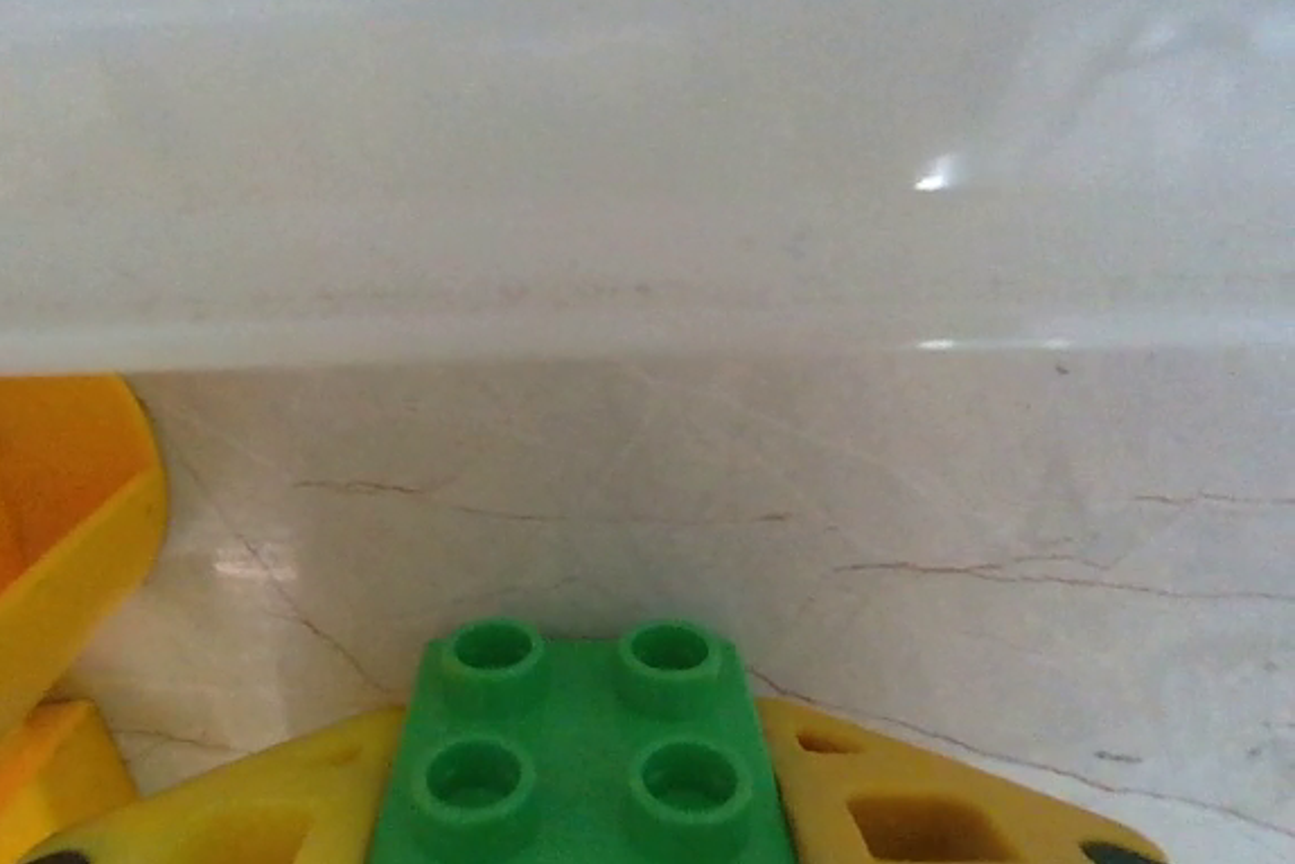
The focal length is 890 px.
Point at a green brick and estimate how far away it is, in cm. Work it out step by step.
Location: (580, 801)
Endpoints: (389, 789), (774, 789)
Size in pixels = 774 - 389 = 385 px
Actual size ~ 3.1 cm
Depth = focal length * actual size / size in pixels = 890 * 3.1 / 385 = 7.2 cm
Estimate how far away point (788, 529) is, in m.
0.086
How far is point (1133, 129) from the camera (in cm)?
7.2
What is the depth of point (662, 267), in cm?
7.7
